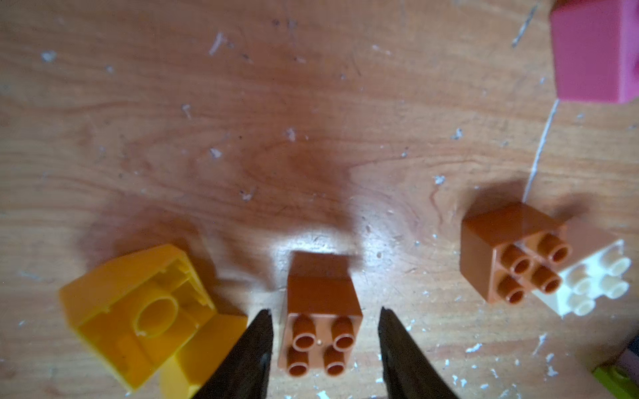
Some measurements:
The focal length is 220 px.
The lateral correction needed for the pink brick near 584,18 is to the right.
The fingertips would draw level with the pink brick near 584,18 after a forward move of 24 mm.
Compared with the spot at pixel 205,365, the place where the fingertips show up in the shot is higher.
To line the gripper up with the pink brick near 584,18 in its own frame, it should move 83 mm to the right and 102 mm up.
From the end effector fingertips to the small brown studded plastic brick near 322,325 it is 6 mm.
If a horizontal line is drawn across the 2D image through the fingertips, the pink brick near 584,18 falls above it.
